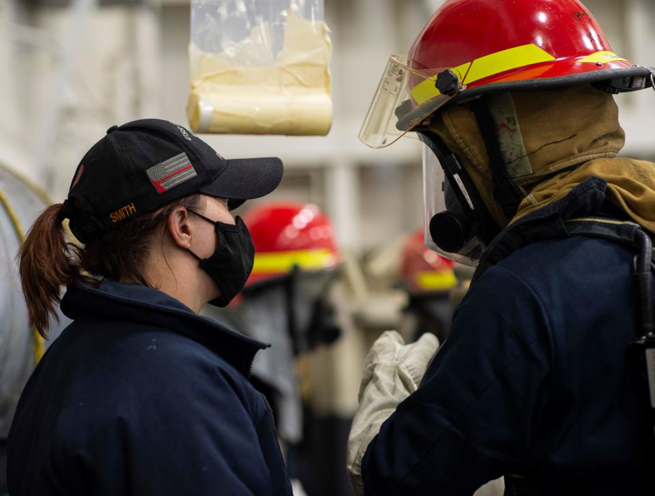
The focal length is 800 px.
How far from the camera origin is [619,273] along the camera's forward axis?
1594 millimetres

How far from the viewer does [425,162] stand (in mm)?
2188

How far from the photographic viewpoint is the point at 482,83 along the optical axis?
6.15ft

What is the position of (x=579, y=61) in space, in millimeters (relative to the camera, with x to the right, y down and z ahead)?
(584, -433, 1850)

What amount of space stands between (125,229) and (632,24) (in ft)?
29.3

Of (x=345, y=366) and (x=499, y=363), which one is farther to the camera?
(x=345, y=366)

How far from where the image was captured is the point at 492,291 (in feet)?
5.33

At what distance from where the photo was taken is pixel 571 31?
1.90m

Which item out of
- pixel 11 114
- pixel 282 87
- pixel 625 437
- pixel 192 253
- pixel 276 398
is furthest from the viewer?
pixel 11 114

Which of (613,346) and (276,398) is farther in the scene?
(276,398)

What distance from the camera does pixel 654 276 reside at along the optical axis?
1572mm

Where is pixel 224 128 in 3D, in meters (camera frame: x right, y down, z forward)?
(-0.28, -0.32, 2.15)

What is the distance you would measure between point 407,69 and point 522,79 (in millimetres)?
356

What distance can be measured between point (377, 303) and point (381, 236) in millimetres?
1054

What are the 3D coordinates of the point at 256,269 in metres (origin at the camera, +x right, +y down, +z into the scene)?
(-0.48, 0.14, 5.41)

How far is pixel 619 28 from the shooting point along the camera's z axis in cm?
953

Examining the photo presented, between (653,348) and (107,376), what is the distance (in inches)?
40.7

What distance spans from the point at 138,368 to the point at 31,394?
33cm

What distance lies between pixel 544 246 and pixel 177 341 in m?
0.78

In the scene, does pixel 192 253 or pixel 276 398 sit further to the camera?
pixel 276 398

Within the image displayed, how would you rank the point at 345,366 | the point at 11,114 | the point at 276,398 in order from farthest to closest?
the point at 345,366 → the point at 11,114 → the point at 276,398

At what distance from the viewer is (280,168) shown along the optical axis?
2010mm

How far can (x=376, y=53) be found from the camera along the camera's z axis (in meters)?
9.73
